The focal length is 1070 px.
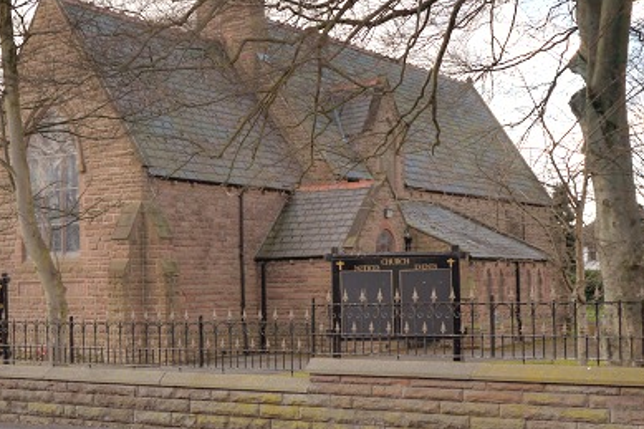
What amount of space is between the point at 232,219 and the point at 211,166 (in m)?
1.51

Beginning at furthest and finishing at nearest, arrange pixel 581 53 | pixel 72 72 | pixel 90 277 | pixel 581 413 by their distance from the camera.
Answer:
pixel 90 277
pixel 72 72
pixel 581 53
pixel 581 413

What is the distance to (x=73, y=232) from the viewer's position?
89.2 feet

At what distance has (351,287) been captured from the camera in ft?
48.1

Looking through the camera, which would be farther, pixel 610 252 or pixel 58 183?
pixel 58 183

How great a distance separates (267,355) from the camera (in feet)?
47.4

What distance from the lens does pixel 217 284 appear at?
27.4m

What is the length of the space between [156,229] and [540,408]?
49.0ft

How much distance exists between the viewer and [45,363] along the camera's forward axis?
1517 cm

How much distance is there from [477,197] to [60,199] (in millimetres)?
16616

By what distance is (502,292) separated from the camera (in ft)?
105

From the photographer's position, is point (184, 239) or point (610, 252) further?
point (184, 239)

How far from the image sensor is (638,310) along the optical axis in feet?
41.9

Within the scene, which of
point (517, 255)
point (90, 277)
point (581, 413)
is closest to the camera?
point (581, 413)

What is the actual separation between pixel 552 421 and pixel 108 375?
5.83 m

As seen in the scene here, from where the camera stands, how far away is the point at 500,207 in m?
39.2

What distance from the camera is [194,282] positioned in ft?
87.6

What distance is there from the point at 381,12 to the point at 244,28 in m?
17.8

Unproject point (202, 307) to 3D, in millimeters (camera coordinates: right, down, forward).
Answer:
(-3025, 2355, 26981)

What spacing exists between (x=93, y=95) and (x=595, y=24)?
42.2ft

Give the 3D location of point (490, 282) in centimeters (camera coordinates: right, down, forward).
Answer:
(482, 194, 3110)

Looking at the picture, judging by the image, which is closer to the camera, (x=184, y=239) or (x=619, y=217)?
(x=619, y=217)

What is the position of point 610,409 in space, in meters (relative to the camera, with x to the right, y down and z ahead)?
(2.99, 2.04, 11.41)
